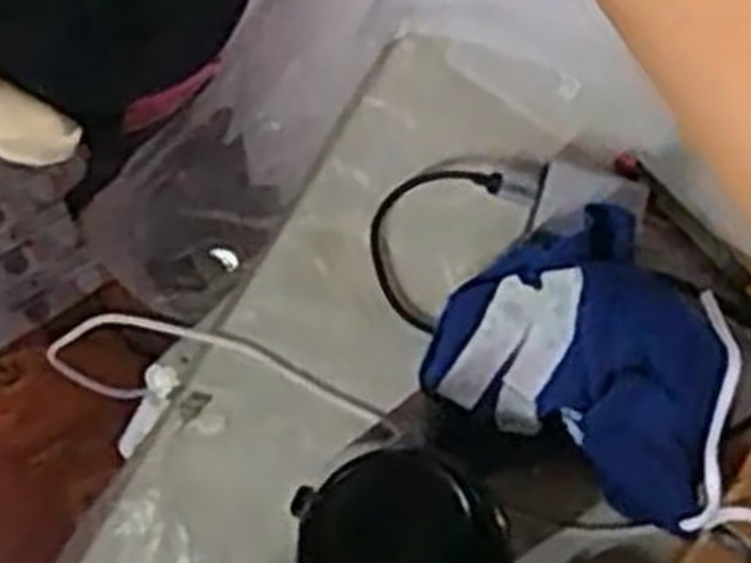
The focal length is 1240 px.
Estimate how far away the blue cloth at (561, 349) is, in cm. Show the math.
Edges: (436, 325), (720, 504)
True size ≈ 14.4 cm
Size in the image = √((720 − 436)² + (504 − 325)²) = 336 px
Distance = focal length × true size ÷ size in the image = 1240 × 14.4 ÷ 336 = 53.1 cm
